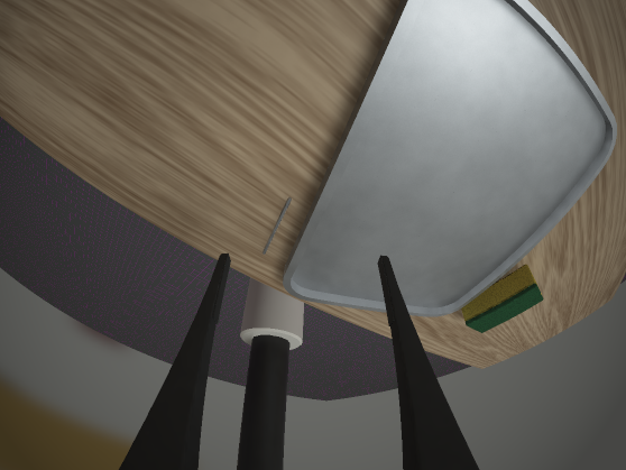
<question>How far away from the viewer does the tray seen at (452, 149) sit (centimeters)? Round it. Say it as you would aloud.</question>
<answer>Fifteen centimetres.</answer>
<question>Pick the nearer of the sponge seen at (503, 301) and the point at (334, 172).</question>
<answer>The point at (334, 172).</answer>
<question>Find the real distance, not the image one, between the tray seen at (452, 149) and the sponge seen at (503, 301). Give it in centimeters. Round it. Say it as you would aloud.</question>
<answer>Twenty-three centimetres.</answer>
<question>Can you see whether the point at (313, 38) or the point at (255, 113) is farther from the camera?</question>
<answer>The point at (255, 113).</answer>
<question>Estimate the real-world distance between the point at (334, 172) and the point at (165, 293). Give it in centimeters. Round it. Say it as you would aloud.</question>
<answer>One hundred ninety-two centimetres.</answer>
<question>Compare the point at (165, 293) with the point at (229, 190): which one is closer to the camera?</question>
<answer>The point at (229, 190).</answer>
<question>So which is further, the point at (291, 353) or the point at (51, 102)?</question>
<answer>The point at (291, 353).</answer>
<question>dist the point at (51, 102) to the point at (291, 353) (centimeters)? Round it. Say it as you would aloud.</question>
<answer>Two hundred seventy-one centimetres.</answer>
